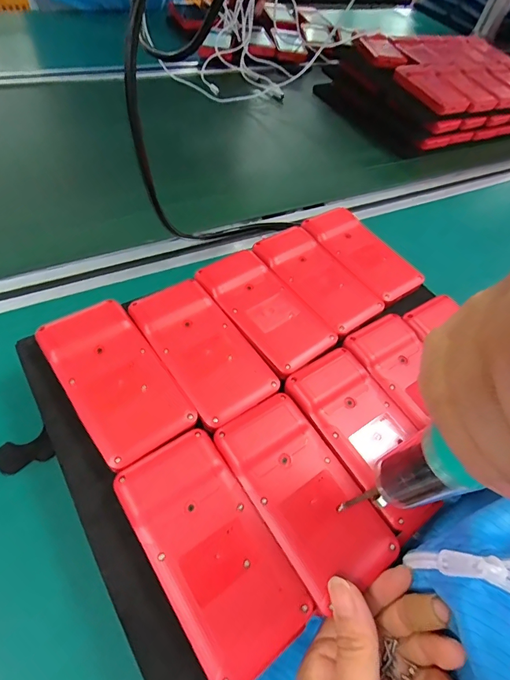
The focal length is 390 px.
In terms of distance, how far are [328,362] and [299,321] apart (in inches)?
1.76

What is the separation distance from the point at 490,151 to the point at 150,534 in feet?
2.73

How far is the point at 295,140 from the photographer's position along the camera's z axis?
631 mm

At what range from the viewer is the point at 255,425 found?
254mm

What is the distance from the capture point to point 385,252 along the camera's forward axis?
37.7cm

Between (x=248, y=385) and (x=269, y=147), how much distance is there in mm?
487

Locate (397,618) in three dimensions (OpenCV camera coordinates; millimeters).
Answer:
(76, 148, 205)

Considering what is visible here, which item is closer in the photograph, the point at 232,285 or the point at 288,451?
the point at 288,451

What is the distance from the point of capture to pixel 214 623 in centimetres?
19.4

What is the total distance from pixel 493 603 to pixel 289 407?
0.14 m

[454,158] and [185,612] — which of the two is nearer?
[185,612]

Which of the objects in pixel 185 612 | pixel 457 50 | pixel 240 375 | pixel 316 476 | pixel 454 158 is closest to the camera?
pixel 185 612

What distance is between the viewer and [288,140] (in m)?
0.63

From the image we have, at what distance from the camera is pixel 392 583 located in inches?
8.47

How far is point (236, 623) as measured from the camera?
196 millimetres

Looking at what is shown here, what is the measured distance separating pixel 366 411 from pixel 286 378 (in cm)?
6.0

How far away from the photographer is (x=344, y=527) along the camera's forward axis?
230 mm

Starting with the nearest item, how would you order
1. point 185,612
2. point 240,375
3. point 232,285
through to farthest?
point 185,612
point 240,375
point 232,285

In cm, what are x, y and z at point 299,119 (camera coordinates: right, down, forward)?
(7.6, -37.9, 66.6)

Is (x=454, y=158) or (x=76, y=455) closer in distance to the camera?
(x=76, y=455)

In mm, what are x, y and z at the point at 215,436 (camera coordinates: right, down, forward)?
(-25, 61, 246)

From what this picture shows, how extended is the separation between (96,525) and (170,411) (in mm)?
76

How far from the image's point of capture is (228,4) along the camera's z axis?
2.343 ft
